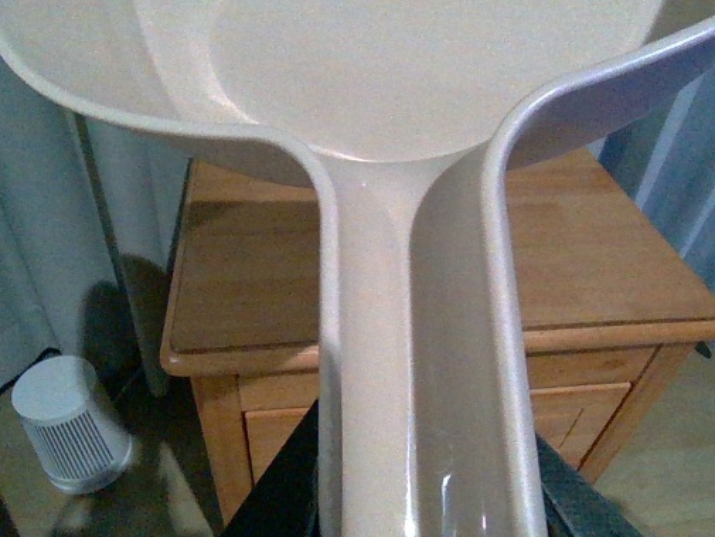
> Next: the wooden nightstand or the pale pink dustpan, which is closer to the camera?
the pale pink dustpan
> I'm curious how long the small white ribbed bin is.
around 20.6cm
